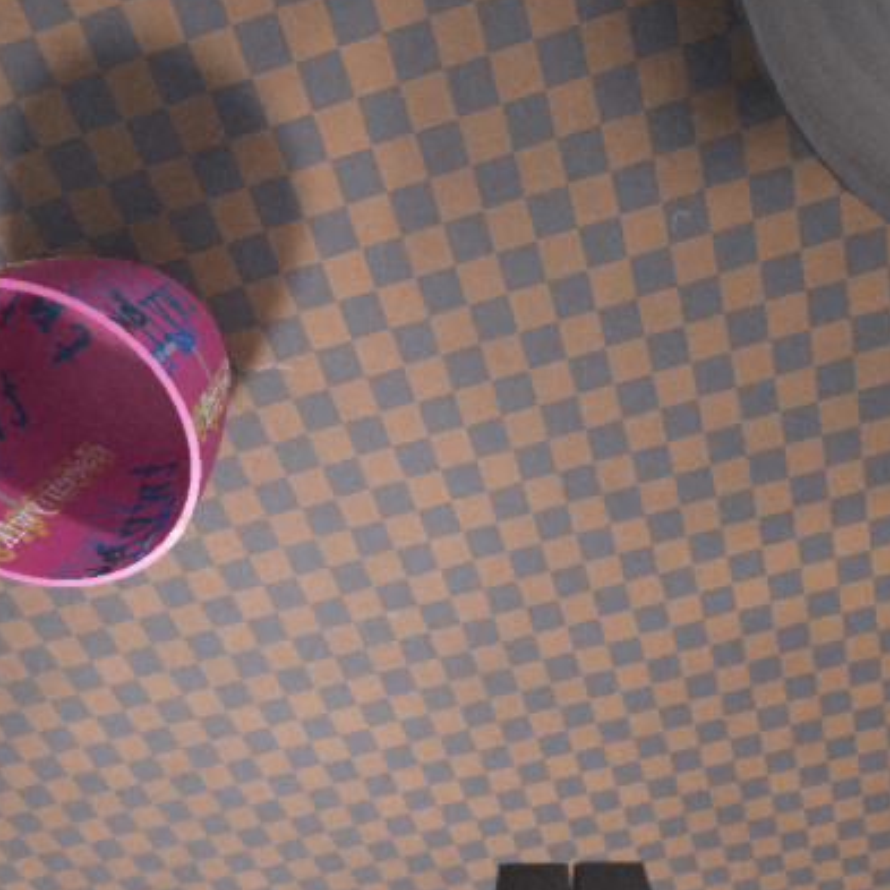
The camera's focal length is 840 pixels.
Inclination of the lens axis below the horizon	66 degrees
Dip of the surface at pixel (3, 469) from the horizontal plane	82 degrees
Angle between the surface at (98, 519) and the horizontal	83 degrees
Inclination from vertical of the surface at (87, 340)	90 degrees
